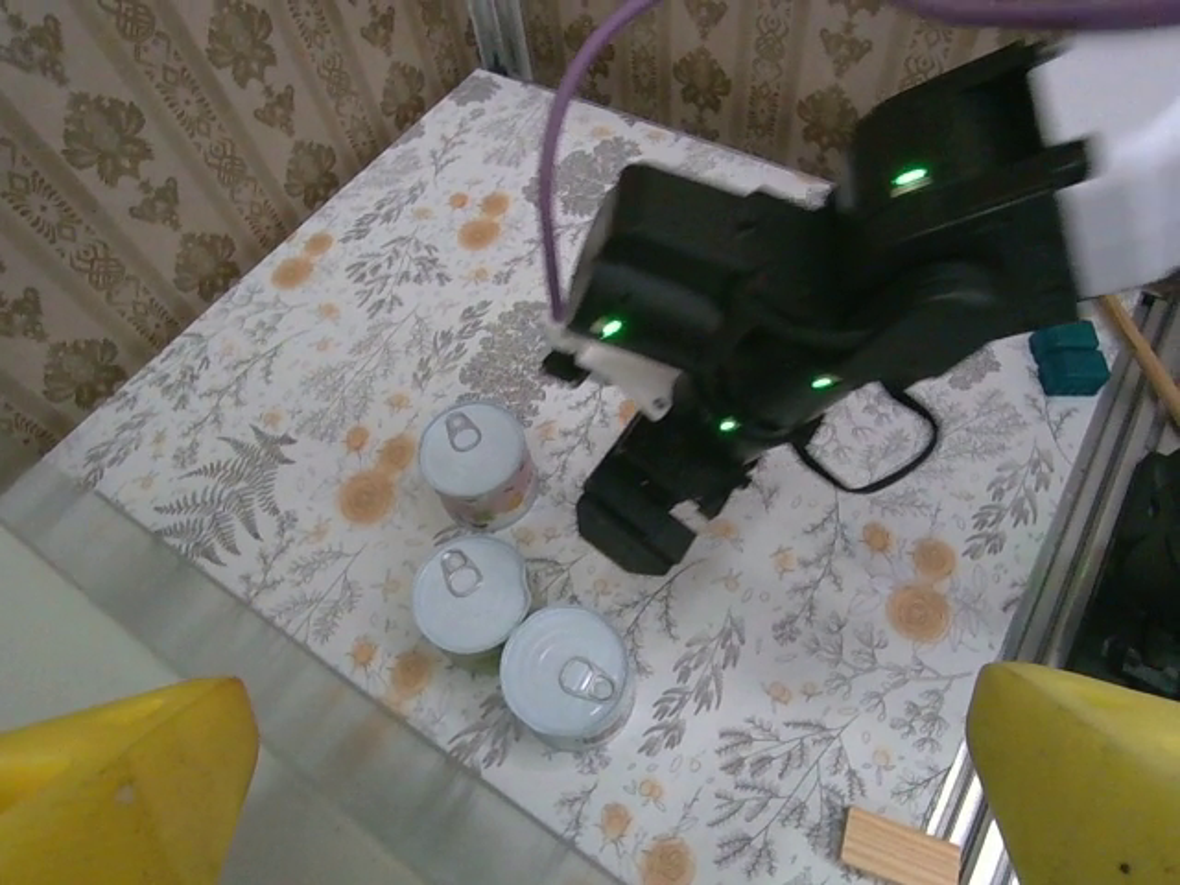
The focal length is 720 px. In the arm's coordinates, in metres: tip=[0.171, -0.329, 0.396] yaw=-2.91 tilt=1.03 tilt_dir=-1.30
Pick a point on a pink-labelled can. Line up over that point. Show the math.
Pink-labelled can: at (476, 465)
Where the gripper would land: (658, 862)
Gap right in the image ≈ -0.108 m
Gap up in the image ≈ 0.232 m
Image right, in the arm's axes = (cos(yaw), sin(yaw)) = (cos(-2.91), sin(-2.91)) = (-0.973, -0.230)
Image up, in the arm's axes = (-sin(yaw), cos(yaw)) = (0.230, -0.973)
Move = gap right × image right + gap up × image up = -0.108 × (-0.973, -0.230) + 0.232 × (0.230, -0.973) = (0.158, -0.201) m
Target = tip + move = (0.171, -0.329) + (0.158, -0.201) = (0.329, -0.530) m
Distance to move = √(0.158² + (-0.201)²) = 0.256 m
Lined up to begin with (within 0.02 m)? 0.256 ≥ 0.02, so no
